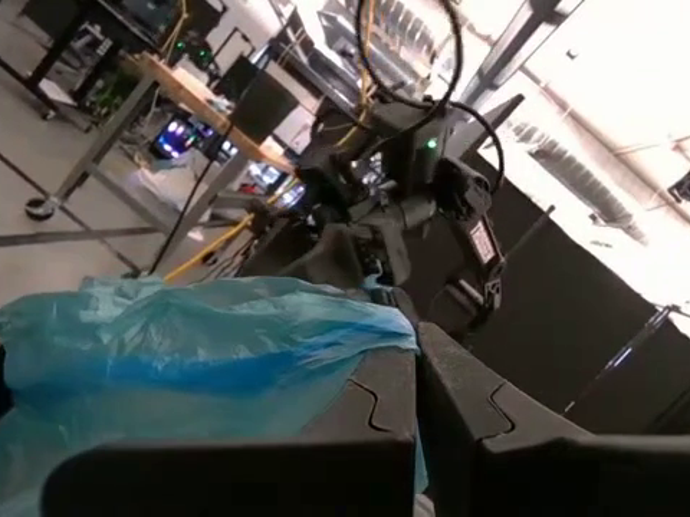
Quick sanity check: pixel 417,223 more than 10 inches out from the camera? yep
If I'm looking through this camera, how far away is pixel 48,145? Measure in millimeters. 3379 millimeters
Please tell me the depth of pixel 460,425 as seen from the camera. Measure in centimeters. 6.4 centimeters
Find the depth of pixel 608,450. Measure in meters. 0.034 meters
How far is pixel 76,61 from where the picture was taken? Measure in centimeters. 409.1 centimeters
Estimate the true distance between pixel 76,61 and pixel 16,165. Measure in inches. 68.1 inches
